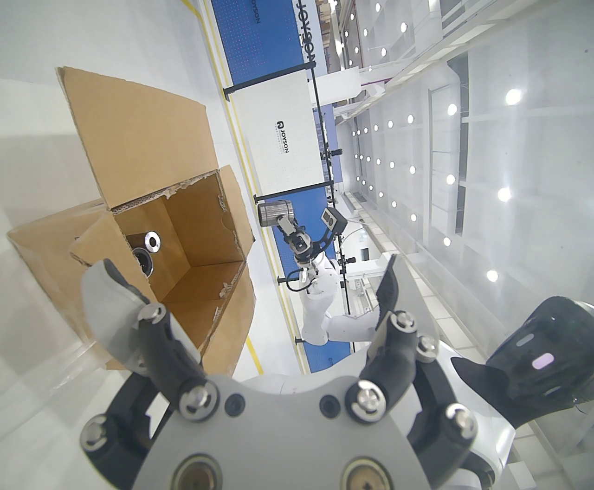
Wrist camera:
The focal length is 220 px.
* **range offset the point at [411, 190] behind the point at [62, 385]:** 20.8 ft
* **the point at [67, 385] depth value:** 0.9 ft
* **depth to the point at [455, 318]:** 18.2 ft
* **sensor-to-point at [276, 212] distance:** 1.6 ft
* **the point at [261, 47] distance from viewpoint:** 8.1 ft
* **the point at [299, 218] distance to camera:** 11.0 ft
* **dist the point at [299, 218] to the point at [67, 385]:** 10.5 ft
